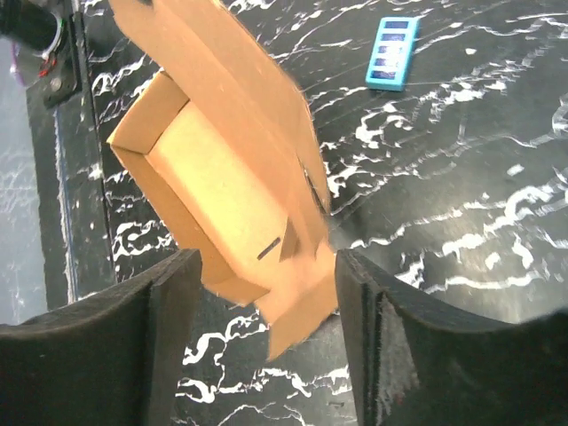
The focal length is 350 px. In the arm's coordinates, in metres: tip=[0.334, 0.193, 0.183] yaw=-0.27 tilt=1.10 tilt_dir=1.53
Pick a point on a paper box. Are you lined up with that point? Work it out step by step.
Paper box: at (216, 141)
Spot straight below the gripper: (348, 265)
Offset right in the picture ≈ -0.129 m
Offset up in the picture ≈ 0.127 m
Picture right, in the arm's axes = (cos(yaw), sin(yaw)) = (cos(-0.27), sin(-0.27)) = (0.964, -0.267)
Picture up, in the arm's axes = (-sin(yaw), cos(yaw)) = (0.267, 0.964)
Move = offset right × picture right + offset up × picture up = -0.129 × (0.964, -0.267) + 0.127 × (0.267, 0.964) = (-0.090, 0.157) m
Target = tip + move = (0.334, 0.193) + (-0.090, 0.157) = (0.244, 0.350) m
Length of the move = √((-0.090)² + 0.157²) = 0.181 m
Lined up (within 0.02 m)? 0.181 ≥ 0.02, so no
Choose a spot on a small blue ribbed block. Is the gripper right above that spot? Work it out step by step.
Small blue ribbed block: at (389, 62)
Spot straight below the gripper: (348, 265)
Offset right in the picture ≈ 0.046 m
Offset up in the picture ≈ 0.165 m
Picture right, in the arm's axes = (cos(yaw), sin(yaw)) = (cos(-0.27), sin(-0.27)) = (0.964, -0.267)
Picture up, in the arm's axes = (-sin(yaw), cos(yaw)) = (0.267, 0.964)
Move = offset right × picture right + offset up × picture up = 0.046 × (0.964, -0.267) + 0.165 × (0.267, 0.964) = (0.088, 0.147) m
Target = tip + move = (0.334, 0.193) + (0.088, 0.147) = (0.422, 0.340) m
Length of the move = √(0.088² + 0.147²) = 0.171 m
Lined up (within 0.02 m)? 0.171 ≥ 0.02, so no
